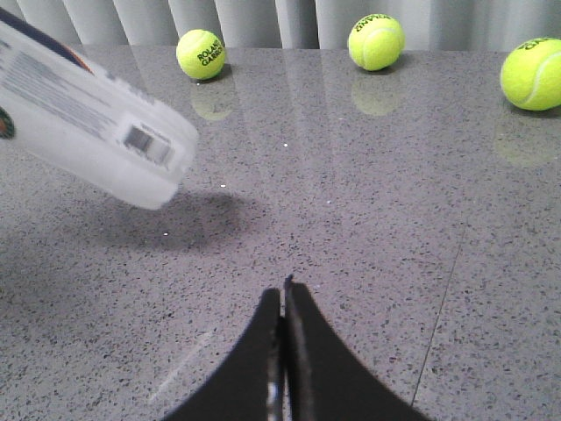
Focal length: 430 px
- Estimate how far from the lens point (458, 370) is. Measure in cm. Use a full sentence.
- From the lens, point (458, 370) is about 23.8 centimetres away.
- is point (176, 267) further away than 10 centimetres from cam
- yes
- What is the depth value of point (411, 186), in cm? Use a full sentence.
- The photo places point (411, 186) at a depth of 36.7 centimetres.
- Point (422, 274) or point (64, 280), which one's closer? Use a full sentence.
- Comparing point (64, 280) and point (422, 274), the smaller distance from the camera belongs to point (422, 274).
